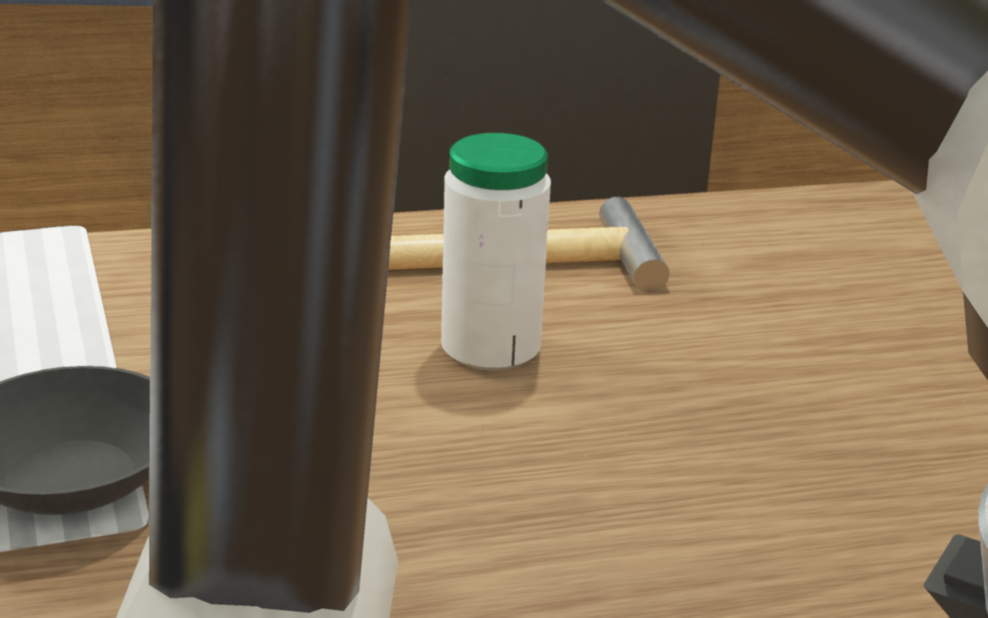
<question>is pixel 806,91 more distant from the lens than the jar at pixel 495,250</question>
<answer>no</answer>
<question>Tell me how far into the scene pixel 681,97 sits, measured from the camera. Tell me briefly.</question>
<answer>2253 mm from the camera.</answer>
<question>Please tell me the depth of pixel 879,307 as seen from the camera. Tell me briefly.</question>
<answer>Roughly 1088 mm.</answer>
<question>From where this photo was taken, how far away is the bowl at pixel 72,438? Tell me briefly.</question>
<answer>Approximately 888 mm.</answer>
